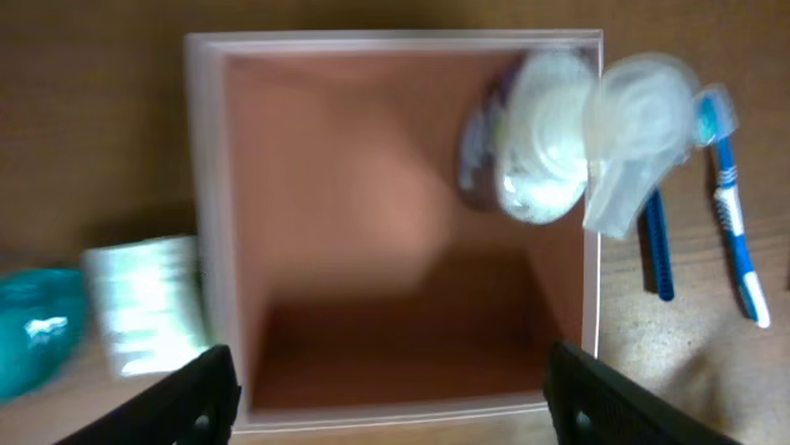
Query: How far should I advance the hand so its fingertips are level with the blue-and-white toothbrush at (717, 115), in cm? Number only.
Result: 23.7
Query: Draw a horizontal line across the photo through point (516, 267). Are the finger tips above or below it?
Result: below
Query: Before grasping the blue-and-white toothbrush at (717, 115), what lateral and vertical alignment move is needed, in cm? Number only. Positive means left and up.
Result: [-24.3, 1.3]
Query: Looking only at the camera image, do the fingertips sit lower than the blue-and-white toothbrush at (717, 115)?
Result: yes
